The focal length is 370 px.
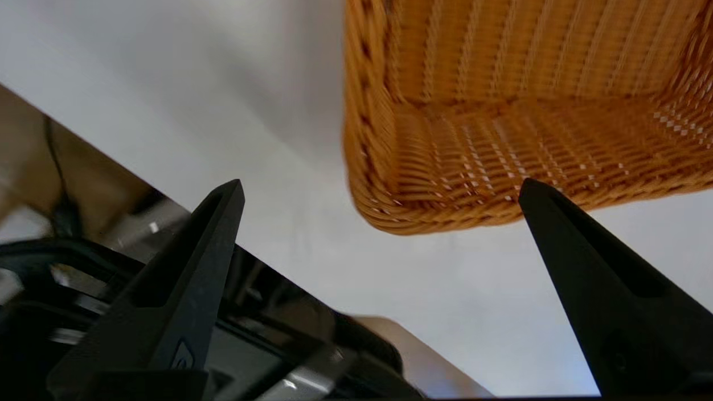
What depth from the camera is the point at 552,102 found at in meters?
0.247

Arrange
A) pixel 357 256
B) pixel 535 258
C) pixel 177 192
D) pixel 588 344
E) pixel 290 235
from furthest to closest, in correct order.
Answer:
1. pixel 535 258
2. pixel 357 256
3. pixel 290 235
4. pixel 177 192
5. pixel 588 344

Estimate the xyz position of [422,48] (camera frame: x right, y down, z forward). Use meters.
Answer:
(0.038, -0.087, 0.211)

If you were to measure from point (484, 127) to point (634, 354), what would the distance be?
0.176m

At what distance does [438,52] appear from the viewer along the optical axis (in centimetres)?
21.5

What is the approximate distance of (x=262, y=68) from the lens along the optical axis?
20.1 cm

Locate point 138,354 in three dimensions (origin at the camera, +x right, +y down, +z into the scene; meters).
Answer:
(-0.038, 0.027, 0.063)

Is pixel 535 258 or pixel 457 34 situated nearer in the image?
pixel 457 34

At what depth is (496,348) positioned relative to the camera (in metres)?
0.405

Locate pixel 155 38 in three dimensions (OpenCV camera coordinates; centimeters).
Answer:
(-9.9, -8.0, 18.2)

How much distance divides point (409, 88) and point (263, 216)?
12.4 centimetres

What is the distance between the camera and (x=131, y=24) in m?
0.177

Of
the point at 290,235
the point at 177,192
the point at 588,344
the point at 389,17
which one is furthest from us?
the point at 290,235

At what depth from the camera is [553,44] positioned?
0.741 feet

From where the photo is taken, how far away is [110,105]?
192mm

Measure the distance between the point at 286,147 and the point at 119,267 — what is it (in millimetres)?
136

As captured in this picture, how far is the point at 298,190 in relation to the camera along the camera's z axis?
0.797ft

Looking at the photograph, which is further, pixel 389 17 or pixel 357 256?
pixel 357 256

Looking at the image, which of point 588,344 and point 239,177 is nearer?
point 588,344

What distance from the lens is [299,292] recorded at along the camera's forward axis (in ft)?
0.949

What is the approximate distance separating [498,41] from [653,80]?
0.419ft

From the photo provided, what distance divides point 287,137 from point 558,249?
166mm

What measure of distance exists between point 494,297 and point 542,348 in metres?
0.141
